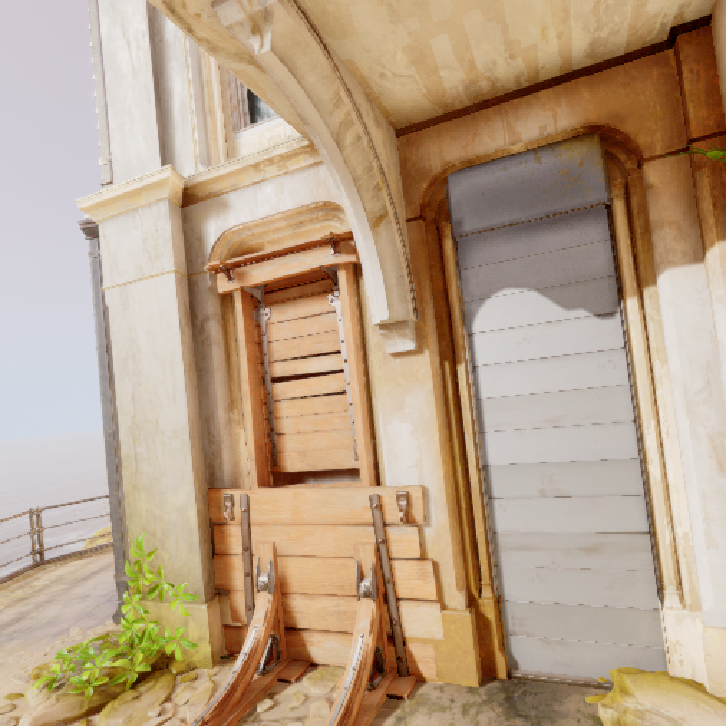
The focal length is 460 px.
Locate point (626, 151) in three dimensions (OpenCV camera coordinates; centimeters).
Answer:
(194, -155, 327)

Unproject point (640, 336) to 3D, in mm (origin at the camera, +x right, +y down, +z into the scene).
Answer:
(2046, -195, 3236)

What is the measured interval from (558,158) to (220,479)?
13.8 ft

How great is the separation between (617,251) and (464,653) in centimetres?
334

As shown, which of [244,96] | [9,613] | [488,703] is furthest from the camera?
[9,613]

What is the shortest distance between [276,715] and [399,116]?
190 inches

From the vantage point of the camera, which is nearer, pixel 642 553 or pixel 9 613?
pixel 642 553

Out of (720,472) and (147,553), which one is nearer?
(720,472)

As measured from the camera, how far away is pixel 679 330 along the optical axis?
301 cm

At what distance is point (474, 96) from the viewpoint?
3531 mm

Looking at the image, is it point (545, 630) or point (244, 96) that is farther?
point (244, 96)

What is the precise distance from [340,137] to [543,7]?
143 cm

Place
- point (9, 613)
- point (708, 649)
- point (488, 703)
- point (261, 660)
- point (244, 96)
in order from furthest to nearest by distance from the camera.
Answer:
point (9, 613) → point (244, 96) → point (261, 660) → point (488, 703) → point (708, 649)

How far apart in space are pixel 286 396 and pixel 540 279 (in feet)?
8.52

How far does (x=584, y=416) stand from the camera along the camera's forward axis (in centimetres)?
343

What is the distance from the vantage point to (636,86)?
316 cm

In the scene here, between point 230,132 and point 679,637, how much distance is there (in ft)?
19.7

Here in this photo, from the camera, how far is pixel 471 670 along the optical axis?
11.6ft

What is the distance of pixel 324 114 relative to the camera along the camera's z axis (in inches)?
117

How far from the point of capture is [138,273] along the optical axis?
16.0 ft

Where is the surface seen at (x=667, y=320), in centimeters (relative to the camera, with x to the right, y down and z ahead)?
(214, -30, 307)

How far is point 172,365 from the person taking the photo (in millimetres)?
4659

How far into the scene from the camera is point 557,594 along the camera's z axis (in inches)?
137
